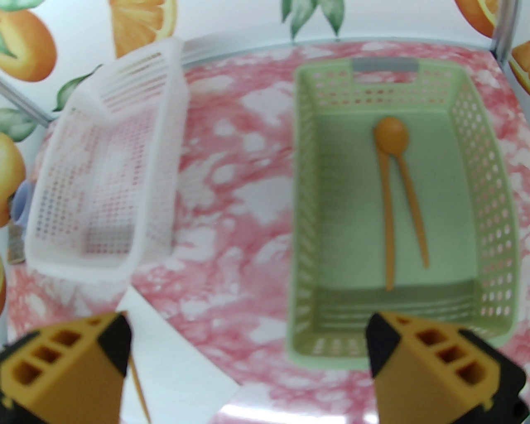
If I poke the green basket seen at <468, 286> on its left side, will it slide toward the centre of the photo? No
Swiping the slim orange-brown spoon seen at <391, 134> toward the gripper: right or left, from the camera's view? Left
